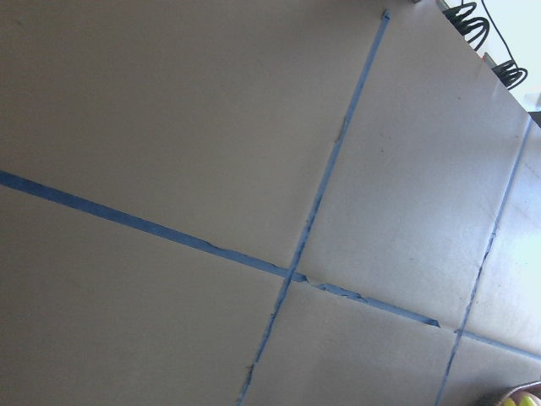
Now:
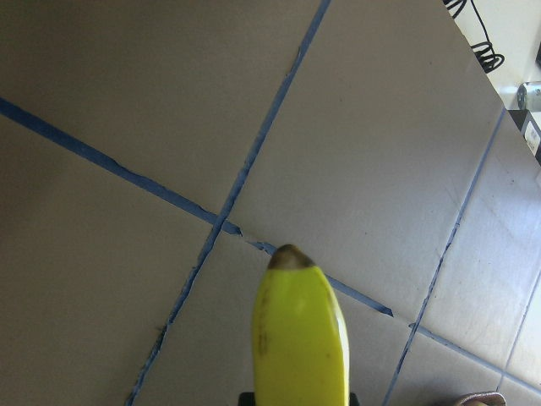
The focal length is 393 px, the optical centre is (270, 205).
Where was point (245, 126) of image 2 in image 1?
[304, 191]
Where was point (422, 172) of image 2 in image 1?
[457, 195]
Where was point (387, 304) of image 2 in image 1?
[433, 316]
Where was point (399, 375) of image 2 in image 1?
[448, 377]
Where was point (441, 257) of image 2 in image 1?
[480, 266]
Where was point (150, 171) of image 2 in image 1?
[234, 244]
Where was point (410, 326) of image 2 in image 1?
[455, 332]
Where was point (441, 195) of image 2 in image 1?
[476, 212]
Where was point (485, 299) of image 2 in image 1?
[524, 296]
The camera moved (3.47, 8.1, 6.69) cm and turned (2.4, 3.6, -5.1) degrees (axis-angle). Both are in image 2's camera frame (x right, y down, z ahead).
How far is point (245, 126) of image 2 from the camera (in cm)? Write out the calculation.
In image 1: (304, 191)
Lens distortion: small
Without the rotation = (304, 191) rotated by (-2.4, -3.6, 5.1) degrees = (280, 209)
Disparity in y = 209 - 126 = 83 px
Pixels from centre = 209 - 205 = 4 px
Depth = (focal length · move down - pixels from centre · move ahead) / disparity = (393 · 8.1 - 4 · 6.69) / 83 = (3183.3 - 26.76) / 83 = 3156.54 / 83 = 38.0 cm
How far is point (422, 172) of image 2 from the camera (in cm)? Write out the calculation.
In image 1: (457, 195)
Lens distortion: small
Without the rotation = (457, 195) rotated by (-2.4, -3.6, 5.1) degrees = (427, 227)
Disparity in y = 227 - 172 = 55 px
Pixels from centre = 227 - 205 = 22 px
Depth = (focal length · move down - pixels from centre · move ahead) / disparity = (393 · 8.1 - 22 · 6.69) / 55 = (3183.3 - 147.18) / 55 = 3036.12 / 55 = 55.2 cm
